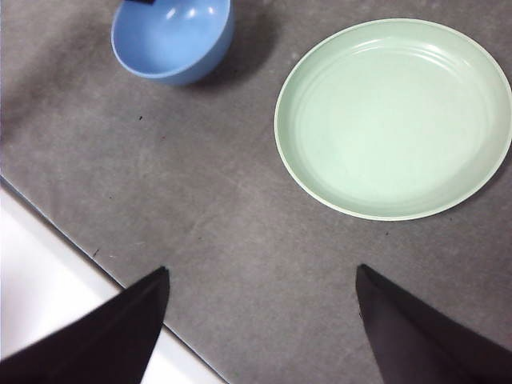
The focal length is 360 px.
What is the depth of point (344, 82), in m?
0.37
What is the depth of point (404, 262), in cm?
29.9
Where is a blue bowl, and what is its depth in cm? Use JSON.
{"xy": [170, 42], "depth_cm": 43.4}
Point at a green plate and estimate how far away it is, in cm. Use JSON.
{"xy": [394, 126], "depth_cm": 33.9}
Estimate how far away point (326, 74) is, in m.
0.37
